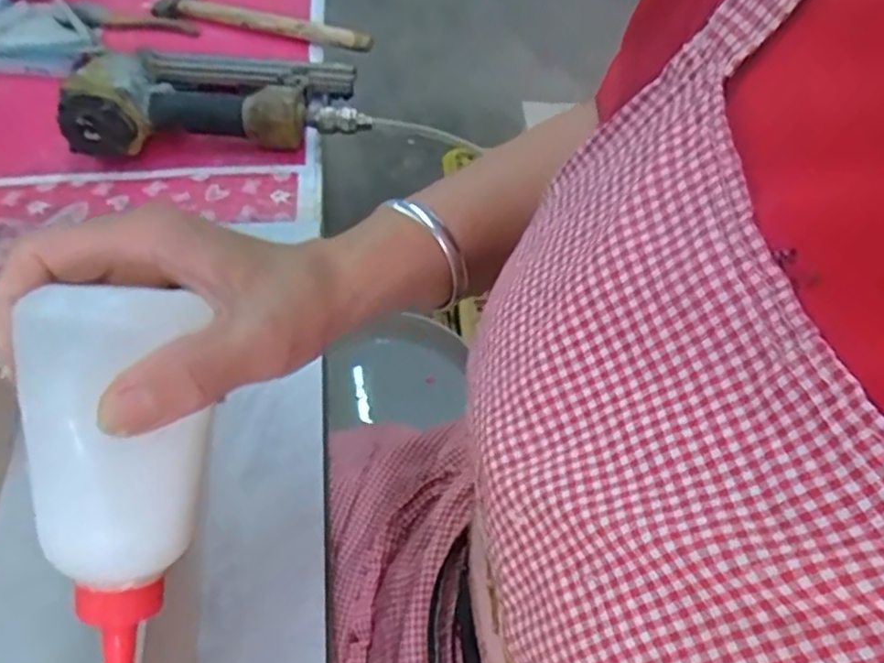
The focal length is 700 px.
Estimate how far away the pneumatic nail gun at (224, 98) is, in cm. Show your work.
Edge pixels: (57, 108), (352, 91)
Real span ≈ 26.7 cm
Span in pixels = √((352 - 57)² + (108 - 91)²) = 295 px
Depth = focal length · real span / span in pixels = 700 · 26.7 / 295 = 63.4 cm
